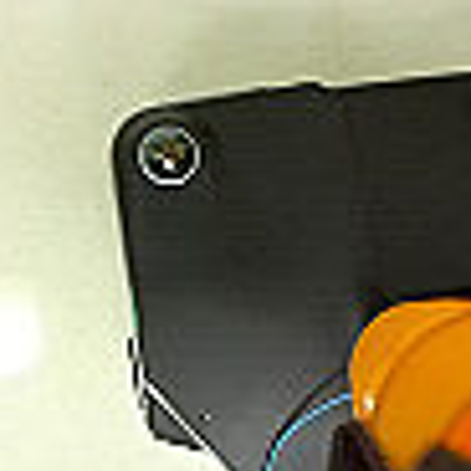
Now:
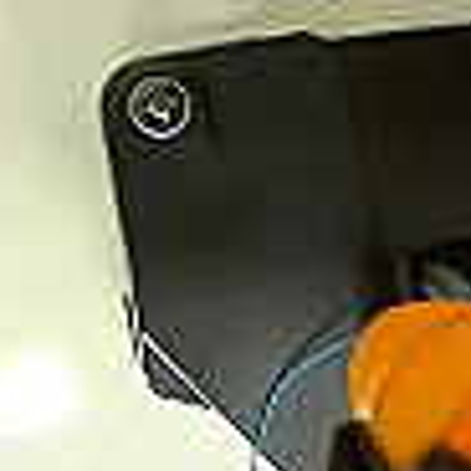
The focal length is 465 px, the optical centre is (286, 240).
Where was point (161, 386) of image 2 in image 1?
[163, 433]
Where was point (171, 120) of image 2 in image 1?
[180, 169]
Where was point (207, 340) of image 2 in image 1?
[209, 388]
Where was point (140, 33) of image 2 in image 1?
[153, 76]
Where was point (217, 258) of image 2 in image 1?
[222, 305]
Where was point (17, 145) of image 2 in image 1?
[30, 183]
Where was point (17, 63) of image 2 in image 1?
[34, 104]
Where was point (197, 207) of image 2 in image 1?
[203, 254]
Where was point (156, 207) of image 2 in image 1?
[163, 253]
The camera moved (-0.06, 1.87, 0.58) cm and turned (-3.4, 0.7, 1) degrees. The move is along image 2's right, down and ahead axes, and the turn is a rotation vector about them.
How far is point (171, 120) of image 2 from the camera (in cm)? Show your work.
Same point in image 1: (180, 169)
Lens distortion: small
Corrected for the turn = (180, 169) rotated by (3.4, -0.7, -1) degrees = (171, 142)
Shift in y = 142 - 120 = 22 px
Pixels from centre = 142 - 240 = -98 px
Depth = (focal length × move down - pixels from centre × move ahead) / shift = (465 × 1.87 - (-98) × 0.58) / 22 = (869.55 - (-56.84)) / 22 = 926.39 / 22 = 42.1 cm
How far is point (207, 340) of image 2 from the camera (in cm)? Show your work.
Same point in image 1: (209, 388)
Lens distortion: small
Corrected for the turn = (209, 388) rotated by (3.4, -0.7, -1) degrees = (207, 360)
Shift in y = 360 - 340 = 20 px
Pixels from centre = 360 - 240 = 120 px
Depth = (focal length × move down - pixels from centre × move ahead) / shift = (465 × 1.87 - 120 × 0.58) / 20 = (869.55 - 69.6) / 20 = 799.95 / 20 = 40.0 cm
